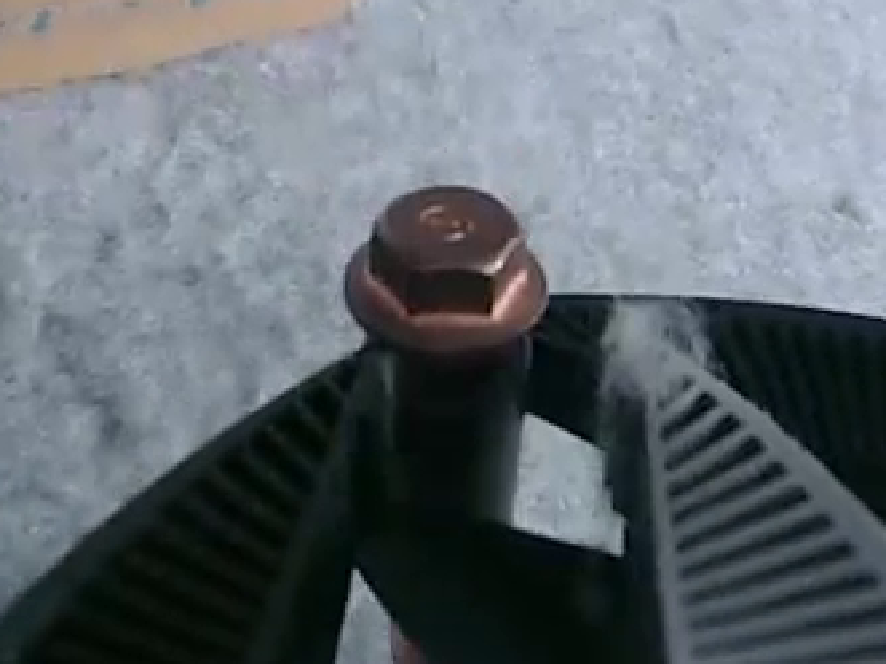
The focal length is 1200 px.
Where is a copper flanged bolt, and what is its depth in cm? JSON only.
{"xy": [448, 282], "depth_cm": 12.0}
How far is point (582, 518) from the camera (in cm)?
28.6
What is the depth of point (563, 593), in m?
0.125
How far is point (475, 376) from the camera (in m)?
0.122
